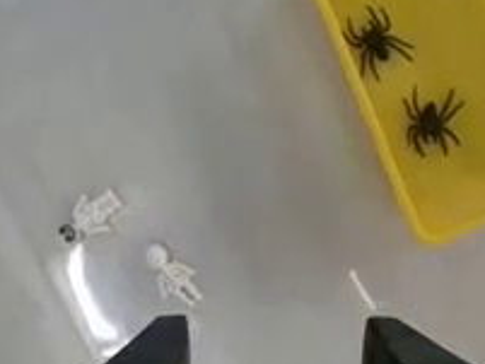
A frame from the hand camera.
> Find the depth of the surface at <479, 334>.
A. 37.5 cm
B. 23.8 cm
A. 37.5 cm
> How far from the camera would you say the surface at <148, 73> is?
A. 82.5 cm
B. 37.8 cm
B. 37.8 cm
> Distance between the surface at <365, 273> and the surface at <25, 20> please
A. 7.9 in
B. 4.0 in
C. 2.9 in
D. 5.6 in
A. 7.9 in
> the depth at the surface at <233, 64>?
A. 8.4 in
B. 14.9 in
B. 14.9 in
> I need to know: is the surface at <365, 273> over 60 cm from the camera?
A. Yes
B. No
B. No
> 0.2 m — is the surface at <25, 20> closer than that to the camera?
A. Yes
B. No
B. No
